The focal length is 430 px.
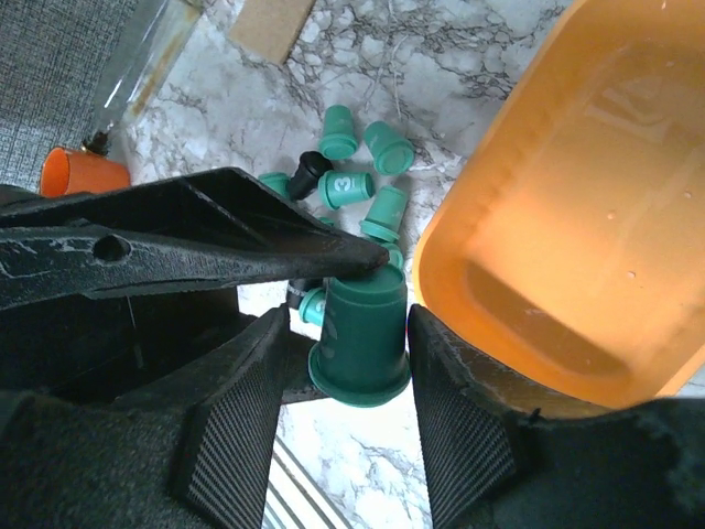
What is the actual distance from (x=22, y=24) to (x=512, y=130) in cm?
64.8

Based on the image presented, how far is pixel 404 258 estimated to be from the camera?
14.69 inches

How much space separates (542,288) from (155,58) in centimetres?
58.5

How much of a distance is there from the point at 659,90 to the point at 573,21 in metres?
0.08

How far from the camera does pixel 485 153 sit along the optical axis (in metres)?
0.28

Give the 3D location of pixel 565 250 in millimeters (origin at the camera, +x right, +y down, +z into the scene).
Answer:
(147, -11, 301)

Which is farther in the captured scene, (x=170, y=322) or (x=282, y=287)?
(x=282, y=287)

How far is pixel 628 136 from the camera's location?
0.930 feet

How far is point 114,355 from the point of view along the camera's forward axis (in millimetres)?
156

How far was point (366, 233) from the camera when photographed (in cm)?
36.0

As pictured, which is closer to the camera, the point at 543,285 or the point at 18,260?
the point at 18,260

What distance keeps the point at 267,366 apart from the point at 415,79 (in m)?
0.34

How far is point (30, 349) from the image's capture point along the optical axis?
13.4cm

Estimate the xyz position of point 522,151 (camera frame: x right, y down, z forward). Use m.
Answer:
(0.121, -0.084, 0.312)

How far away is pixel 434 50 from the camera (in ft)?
1.21

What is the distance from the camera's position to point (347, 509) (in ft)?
1.28

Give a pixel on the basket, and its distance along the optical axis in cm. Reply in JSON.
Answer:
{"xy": [573, 200], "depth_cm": 30.0}

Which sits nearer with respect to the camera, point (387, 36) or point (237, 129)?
point (387, 36)
